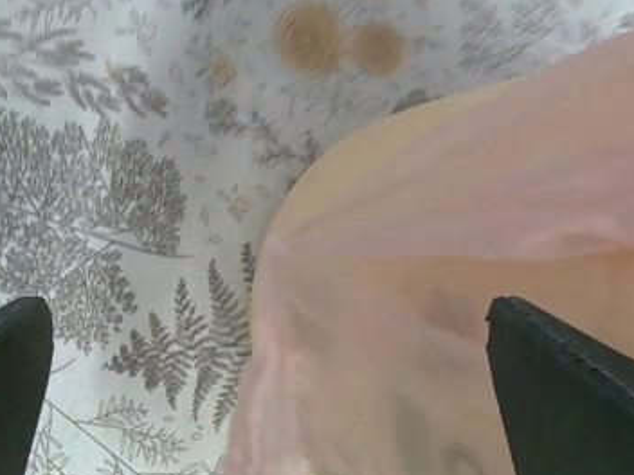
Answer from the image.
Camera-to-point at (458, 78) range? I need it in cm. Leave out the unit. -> 43.7
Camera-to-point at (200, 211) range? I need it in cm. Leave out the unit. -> 37.1
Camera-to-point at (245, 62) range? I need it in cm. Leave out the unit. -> 37.8
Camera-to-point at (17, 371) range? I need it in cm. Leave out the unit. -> 12.8
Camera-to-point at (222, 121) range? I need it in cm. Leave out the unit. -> 37.4
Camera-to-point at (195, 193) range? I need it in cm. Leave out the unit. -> 36.9
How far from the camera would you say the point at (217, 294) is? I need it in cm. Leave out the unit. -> 37.6
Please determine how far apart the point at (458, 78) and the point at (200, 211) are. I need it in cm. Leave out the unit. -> 17.0
